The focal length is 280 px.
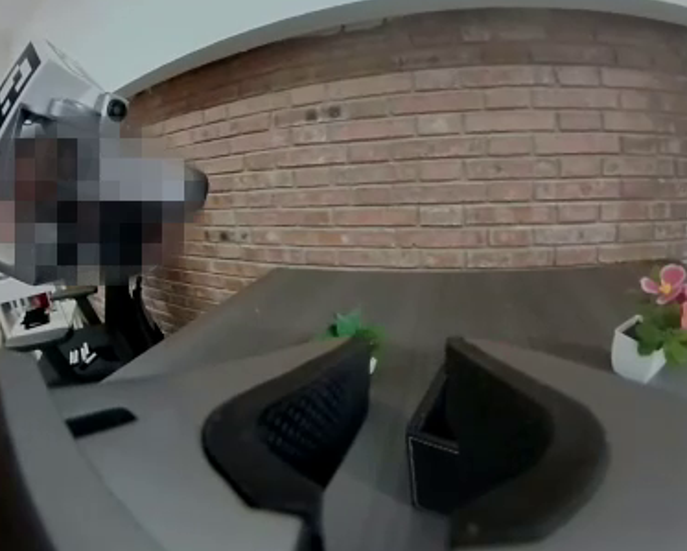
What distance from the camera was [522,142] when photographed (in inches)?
20.73

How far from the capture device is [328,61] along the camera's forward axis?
24.71 inches

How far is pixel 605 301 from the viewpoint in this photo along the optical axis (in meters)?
0.427

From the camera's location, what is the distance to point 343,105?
66.2cm

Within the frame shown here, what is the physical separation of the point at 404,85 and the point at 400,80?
18mm

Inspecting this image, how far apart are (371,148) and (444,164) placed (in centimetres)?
20.2

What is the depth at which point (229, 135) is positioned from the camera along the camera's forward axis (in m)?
0.837

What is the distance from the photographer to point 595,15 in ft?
1.005

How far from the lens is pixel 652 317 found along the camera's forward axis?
0.213 metres

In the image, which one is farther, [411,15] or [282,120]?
[282,120]

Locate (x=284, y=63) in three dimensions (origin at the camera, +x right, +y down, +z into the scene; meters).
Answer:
(-0.204, -0.604, 0.675)

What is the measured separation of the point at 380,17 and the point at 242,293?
785 millimetres

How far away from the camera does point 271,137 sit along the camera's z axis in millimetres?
780

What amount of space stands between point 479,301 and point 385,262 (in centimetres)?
30.1

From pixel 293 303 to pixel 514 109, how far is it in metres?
0.710

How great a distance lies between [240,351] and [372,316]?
257 mm

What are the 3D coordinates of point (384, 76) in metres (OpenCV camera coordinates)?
(0.087, -0.506, 0.590)

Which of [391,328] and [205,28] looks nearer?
[391,328]

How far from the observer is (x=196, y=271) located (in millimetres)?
1116

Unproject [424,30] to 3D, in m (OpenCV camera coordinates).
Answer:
(0.180, -0.608, 0.502)
